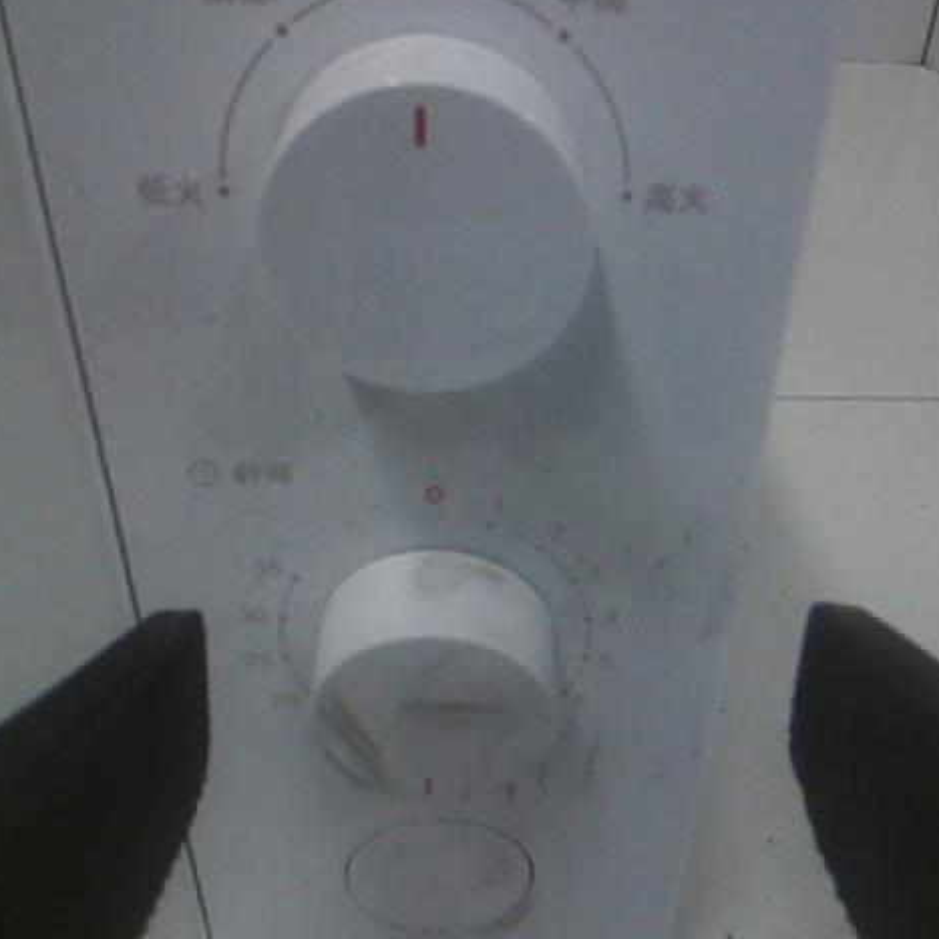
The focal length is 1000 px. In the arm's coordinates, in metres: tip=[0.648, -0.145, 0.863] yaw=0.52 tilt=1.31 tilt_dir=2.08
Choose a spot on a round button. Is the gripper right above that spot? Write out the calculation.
Round button: at (445, 881)
Going straight down, the gripper lands: below the image
Offset right in the image: about -0.006 m
Offset up in the image: about 0.026 m
Image right, in the arm's axes = (cos(yaw), sin(yaw)) = (cos(0.52), sin(0.52)) = (0.868, 0.497)
Image up, in the arm's axes = (-sin(yaw), cos(yaw)) = (-0.497, 0.868)
Move = offset right * image right + offset up * image up = -0.006 * (0.868, 0.497) + 0.026 * (-0.497, 0.868) = (-0.018, 0.020) m
Goal = tip + move = (0.648, -0.145) + (-0.018, 0.020) = (0.630, -0.125) m
Length of the move = sqrt((-0.018)^2 + 0.020^2) = 0.027 m
Lined up (within 0.02 m)? 0.027 >= 0.02, so no
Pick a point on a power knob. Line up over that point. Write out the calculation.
Power knob: at (425, 216)
Going straight down, the gripper lands: below the image
Offset right in the image: about -0.011 m
Offset up in the image: about 0.020 m
Image right, in the arm's axes = (cos(yaw), sin(yaw)) = (cos(0.52), sin(0.52)) = (0.868, 0.497)
Image up, in the arm's axes = (-sin(yaw), cos(yaw)) = (-0.497, 0.868)
Move = offset right * image right + offset up * image up = -0.011 * (0.868, 0.497) + 0.020 * (-0.497, 0.868) = (-0.019, 0.012) m
Goal = tip + move = (0.648, -0.145) + (-0.019, 0.012) = (0.629, -0.133) m
Length of the move = sqrt((-0.019)^2 + 0.012^2) = 0.022 m
Lined up to begin with (within 0.02 m)? 0.022 >= 0.02, so no
